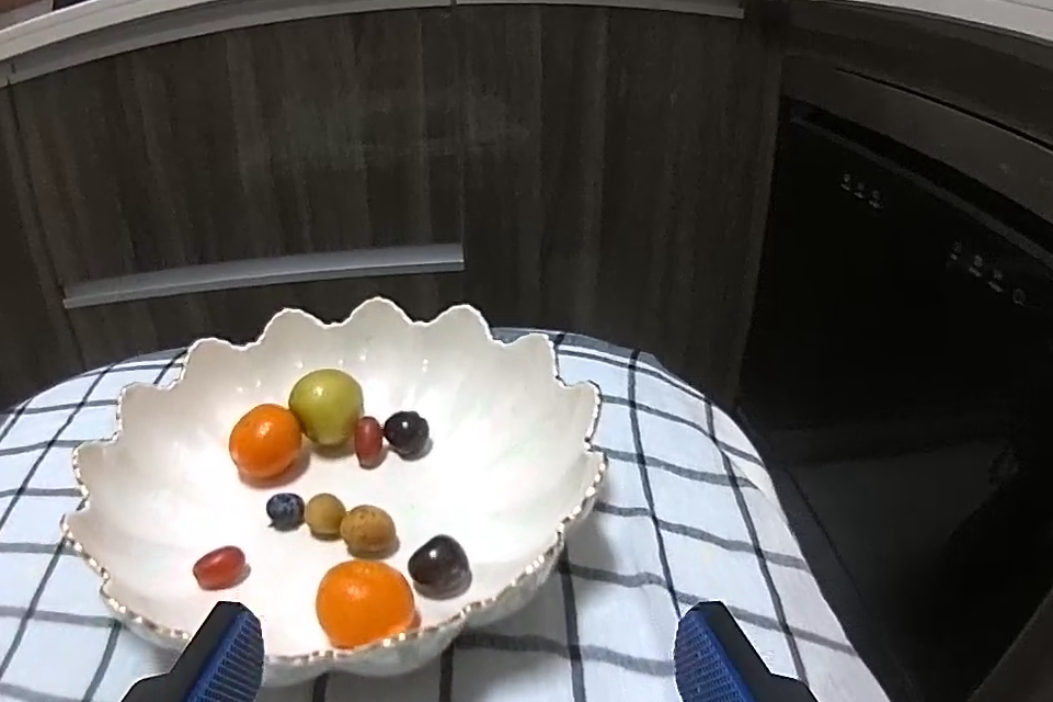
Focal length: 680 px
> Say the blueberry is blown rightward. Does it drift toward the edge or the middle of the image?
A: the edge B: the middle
B
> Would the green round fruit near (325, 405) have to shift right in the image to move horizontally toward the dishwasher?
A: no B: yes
B
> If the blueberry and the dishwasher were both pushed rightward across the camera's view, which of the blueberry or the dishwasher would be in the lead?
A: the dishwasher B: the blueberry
A
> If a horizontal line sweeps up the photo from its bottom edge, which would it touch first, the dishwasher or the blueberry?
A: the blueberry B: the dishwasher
A
